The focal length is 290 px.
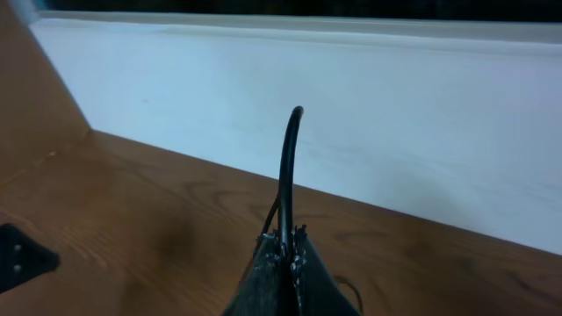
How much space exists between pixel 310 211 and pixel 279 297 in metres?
0.59

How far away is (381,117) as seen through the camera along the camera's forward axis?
1.645ft

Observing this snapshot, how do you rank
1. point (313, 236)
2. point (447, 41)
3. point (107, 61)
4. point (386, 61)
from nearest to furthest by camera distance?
1. point (447, 41)
2. point (386, 61)
3. point (313, 236)
4. point (107, 61)

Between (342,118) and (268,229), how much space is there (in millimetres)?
279

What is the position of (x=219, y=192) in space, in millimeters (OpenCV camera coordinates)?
(-148, 89, 712)

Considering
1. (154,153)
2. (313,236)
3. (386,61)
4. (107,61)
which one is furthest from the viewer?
(154,153)

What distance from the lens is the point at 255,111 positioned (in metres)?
0.62

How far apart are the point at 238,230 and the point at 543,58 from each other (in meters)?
0.57

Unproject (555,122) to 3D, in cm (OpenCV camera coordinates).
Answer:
(38.5, -4.8, 39.3)

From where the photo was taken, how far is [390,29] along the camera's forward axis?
1.391 feet

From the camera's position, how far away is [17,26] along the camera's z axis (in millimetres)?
776

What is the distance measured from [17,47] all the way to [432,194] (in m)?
1.12

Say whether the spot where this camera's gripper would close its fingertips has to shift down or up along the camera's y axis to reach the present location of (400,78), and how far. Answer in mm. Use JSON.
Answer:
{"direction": "up", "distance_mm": 158}

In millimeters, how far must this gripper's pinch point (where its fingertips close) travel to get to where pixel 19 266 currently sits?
335

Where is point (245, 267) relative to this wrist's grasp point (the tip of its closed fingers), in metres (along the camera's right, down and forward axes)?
(-0.064, 0.180, 0.459)

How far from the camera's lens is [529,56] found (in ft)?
1.18

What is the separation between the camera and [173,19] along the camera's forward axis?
59.1 centimetres

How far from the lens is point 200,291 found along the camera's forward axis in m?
0.52

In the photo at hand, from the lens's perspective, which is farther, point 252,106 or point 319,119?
point 252,106

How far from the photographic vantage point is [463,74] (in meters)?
0.40

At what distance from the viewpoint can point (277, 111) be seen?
0.59 meters

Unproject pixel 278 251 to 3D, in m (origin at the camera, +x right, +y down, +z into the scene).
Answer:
(0.000, 0.029, 0.086)

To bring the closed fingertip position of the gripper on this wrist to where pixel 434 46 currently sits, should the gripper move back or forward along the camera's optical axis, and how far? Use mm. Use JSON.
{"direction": "forward", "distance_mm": 303}

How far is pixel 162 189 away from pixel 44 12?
607 mm

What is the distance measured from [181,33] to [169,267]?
473 millimetres

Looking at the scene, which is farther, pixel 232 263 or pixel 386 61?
pixel 232 263

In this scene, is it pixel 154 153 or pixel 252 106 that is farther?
pixel 154 153
